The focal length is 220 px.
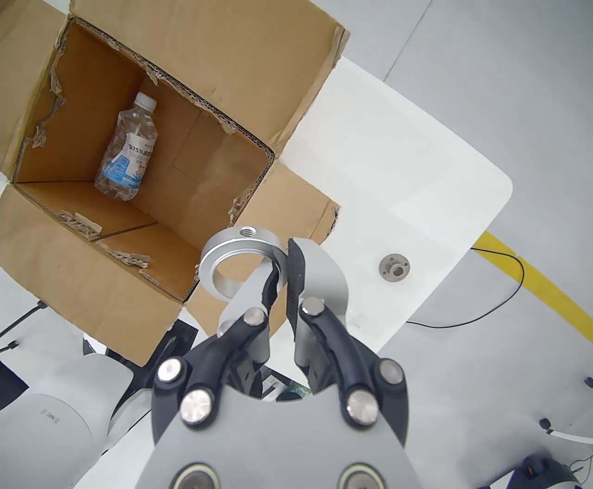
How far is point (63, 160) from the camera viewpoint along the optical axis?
1.081ft

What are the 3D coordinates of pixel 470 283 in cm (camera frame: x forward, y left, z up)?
(105.0, -91.1, -19.2)

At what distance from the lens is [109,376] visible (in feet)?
1.714

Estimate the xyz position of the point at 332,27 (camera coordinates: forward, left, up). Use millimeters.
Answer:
(171, -39, 182)

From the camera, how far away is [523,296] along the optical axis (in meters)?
1.045

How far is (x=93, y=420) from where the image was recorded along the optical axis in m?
0.446

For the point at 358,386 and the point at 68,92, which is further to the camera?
the point at 68,92

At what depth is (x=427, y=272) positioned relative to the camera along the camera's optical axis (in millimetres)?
421

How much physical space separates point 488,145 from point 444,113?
9.30 inches

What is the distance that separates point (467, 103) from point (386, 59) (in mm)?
371

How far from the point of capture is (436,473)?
128.5 cm

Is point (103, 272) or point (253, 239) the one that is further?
point (103, 272)

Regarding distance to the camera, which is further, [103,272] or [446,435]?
[446,435]

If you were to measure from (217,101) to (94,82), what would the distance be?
0.770 ft

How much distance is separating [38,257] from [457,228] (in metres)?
0.668

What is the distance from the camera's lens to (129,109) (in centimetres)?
37.4

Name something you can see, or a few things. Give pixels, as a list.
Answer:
- metal collar ring [214,282]

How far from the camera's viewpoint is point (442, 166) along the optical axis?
36.4cm
